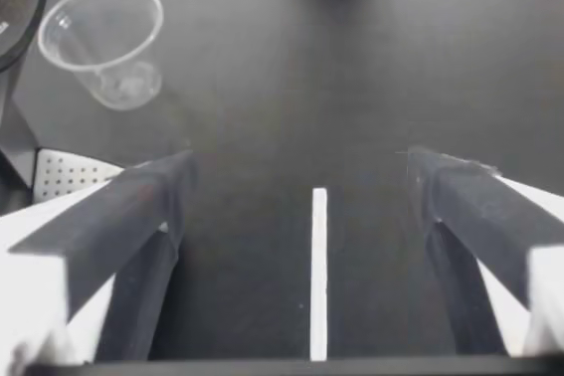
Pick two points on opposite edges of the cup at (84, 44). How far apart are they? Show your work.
Physical span ~ 8.4 cm
Edges: (39, 43), (152, 47)
Apparent span = sqrt((152 - 39)**2 + (47 - 43)**2) = 113 px
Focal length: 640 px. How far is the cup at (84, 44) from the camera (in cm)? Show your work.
Distance from the camera = focal length * physical span / apparent span = 640 * 8.4 / 113 = 47.6 cm
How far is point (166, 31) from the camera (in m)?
0.56
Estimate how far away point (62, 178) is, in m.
0.44
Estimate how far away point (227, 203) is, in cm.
45.0
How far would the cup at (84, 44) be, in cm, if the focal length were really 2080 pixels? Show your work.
Distance from the camera = focal length * physical span / apparent span = 2080 * 8.4 / 113 = 154.6 cm
